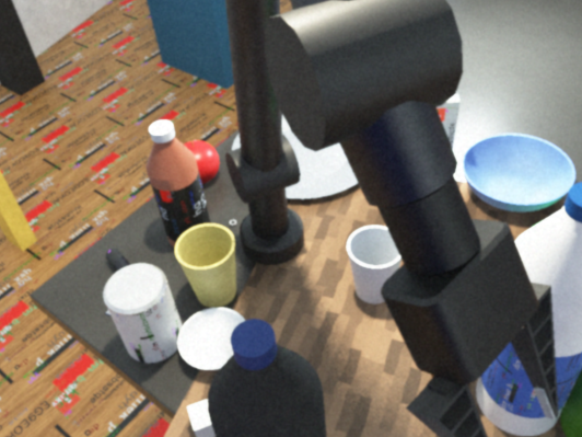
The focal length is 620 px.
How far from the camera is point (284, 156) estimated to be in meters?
0.767

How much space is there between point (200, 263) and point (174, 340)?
11.4 centimetres

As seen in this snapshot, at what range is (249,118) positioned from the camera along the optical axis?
687mm

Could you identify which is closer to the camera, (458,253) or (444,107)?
(458,253)

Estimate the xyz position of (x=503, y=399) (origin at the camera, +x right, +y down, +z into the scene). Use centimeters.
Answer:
(21.6, 18.3, 64.6)

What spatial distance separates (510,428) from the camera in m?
0.673

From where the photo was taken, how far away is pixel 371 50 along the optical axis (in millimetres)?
280

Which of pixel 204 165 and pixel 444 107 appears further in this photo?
pixel 204 165

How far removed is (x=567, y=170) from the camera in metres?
0.900

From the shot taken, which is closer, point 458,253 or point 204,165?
point 458,253

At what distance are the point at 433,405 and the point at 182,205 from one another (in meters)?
0.544

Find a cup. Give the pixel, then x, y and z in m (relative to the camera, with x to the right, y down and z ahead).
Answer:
(373, 253), at (0.107, 0.045, 0.814)

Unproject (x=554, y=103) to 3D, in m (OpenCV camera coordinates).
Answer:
(0.445, -0.195, 1.071)

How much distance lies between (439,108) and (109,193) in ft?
5.890

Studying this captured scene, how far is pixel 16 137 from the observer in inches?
106.59

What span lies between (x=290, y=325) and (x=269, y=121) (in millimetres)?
265

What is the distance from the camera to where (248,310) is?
81.5 centimetres

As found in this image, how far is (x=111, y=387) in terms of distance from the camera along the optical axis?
1810mm

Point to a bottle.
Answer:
(578,307)
